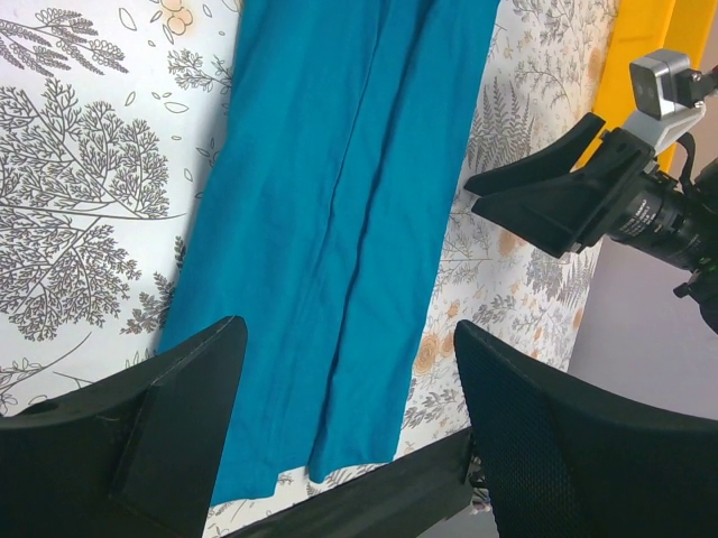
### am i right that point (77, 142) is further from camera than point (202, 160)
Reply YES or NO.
NO

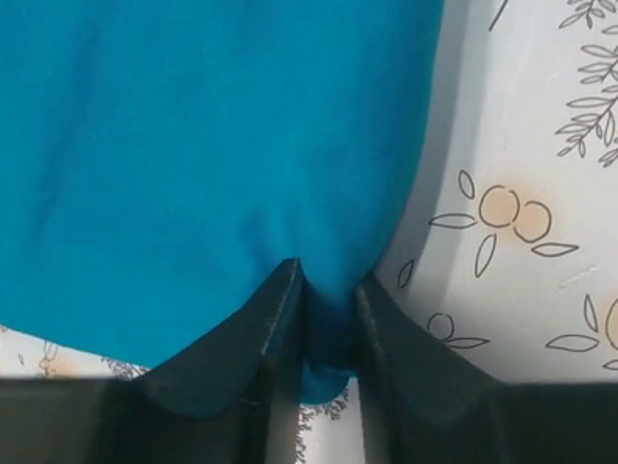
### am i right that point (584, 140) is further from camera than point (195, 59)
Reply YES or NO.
NO

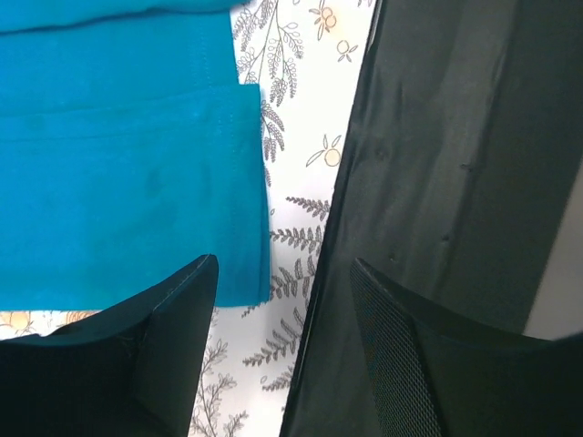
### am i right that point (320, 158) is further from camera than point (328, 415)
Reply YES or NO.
NO

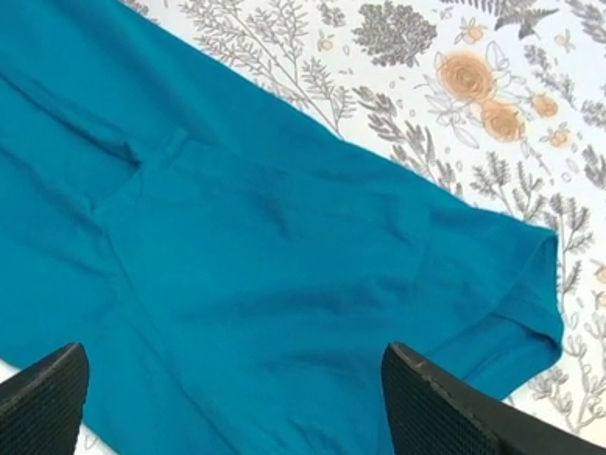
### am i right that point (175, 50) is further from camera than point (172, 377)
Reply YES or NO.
YES

